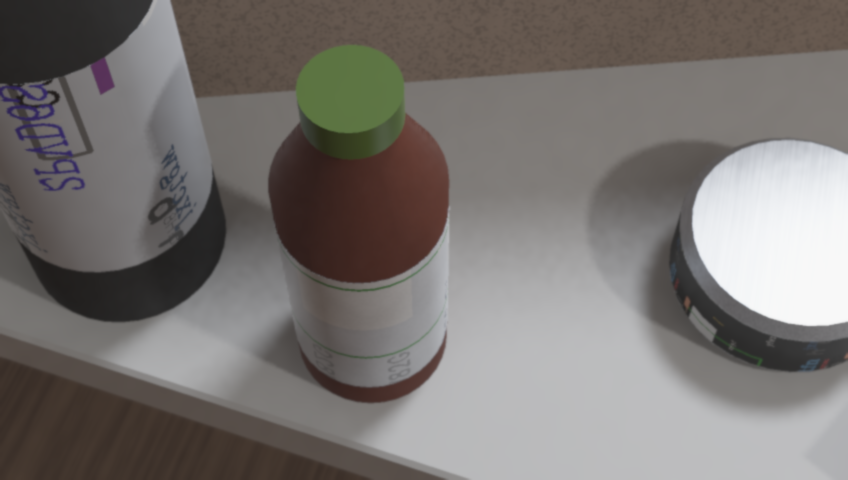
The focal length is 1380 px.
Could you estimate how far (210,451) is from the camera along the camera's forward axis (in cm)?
116.4

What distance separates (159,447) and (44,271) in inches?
27.27

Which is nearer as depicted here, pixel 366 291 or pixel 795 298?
pixel 366 291

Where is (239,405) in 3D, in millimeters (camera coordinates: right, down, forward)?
(-67, 60, 502)

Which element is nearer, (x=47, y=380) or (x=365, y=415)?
(x=365, y=415)

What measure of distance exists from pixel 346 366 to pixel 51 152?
0.12 meters

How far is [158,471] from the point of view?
1155 millimetres

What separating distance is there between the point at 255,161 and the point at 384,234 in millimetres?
163

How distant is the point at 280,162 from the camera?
1.355 ft

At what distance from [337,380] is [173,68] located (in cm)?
12.8

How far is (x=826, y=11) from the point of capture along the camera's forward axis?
556 millimetres

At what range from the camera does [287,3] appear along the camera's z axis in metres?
0.52

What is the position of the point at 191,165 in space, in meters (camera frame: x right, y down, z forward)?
(-0.080, -0.025, 0.472)

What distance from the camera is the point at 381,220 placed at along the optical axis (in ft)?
1.32

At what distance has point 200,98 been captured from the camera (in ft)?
1.87

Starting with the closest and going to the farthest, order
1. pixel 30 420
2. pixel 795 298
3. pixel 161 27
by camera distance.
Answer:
pixel 161 27 < pixel 795 298 < pixel 30 420

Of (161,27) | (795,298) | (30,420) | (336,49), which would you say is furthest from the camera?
(30,420)

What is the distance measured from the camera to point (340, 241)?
1.328 ft

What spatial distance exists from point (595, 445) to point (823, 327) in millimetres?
90

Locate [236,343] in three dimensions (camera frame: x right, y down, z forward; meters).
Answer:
(-0.070, 0.039, 0.514)

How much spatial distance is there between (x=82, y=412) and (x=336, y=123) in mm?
870

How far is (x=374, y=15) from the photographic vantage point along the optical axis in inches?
21.02

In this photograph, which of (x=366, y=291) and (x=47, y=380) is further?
(x=47, y=380)
